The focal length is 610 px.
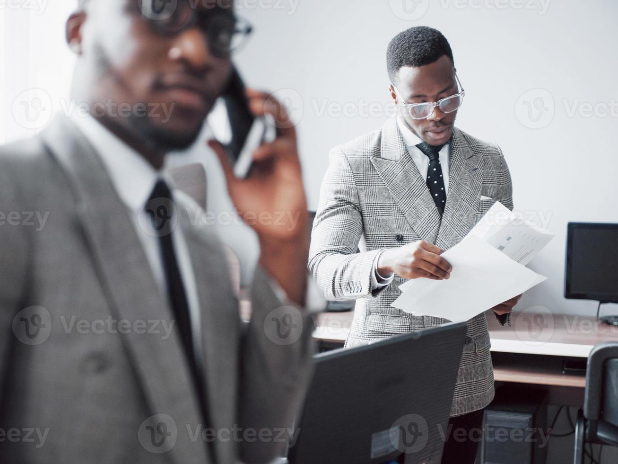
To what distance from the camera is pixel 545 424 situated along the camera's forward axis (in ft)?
9.46

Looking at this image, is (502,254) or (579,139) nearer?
(502,254)

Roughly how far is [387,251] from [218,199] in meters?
0.90

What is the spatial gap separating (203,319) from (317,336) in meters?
2.16

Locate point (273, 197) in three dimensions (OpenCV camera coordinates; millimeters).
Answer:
(-30, -29, 511)

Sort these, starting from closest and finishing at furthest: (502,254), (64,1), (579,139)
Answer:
(64,1), (502,254), (579,139)

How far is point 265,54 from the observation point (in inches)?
132

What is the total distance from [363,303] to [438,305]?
0.24m

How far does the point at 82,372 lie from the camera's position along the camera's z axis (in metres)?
0.40

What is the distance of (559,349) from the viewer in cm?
243

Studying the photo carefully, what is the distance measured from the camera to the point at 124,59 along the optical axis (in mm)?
438

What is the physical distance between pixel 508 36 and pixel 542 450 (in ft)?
6.58

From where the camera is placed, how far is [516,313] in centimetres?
311

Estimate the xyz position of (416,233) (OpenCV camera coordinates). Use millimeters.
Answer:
(271, 3, 1534)

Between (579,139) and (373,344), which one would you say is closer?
(373,344)

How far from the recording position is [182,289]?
1.54 ft

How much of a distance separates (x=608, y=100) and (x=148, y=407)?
121 inches

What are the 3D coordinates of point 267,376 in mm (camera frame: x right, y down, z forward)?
(-35, 124, 520)

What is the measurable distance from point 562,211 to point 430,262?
2.01 meters

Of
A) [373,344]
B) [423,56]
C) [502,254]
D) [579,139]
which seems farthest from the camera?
[579,139]

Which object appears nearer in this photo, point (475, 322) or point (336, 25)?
point (475, 322)

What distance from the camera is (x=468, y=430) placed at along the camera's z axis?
151 cm

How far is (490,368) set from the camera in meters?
1.59
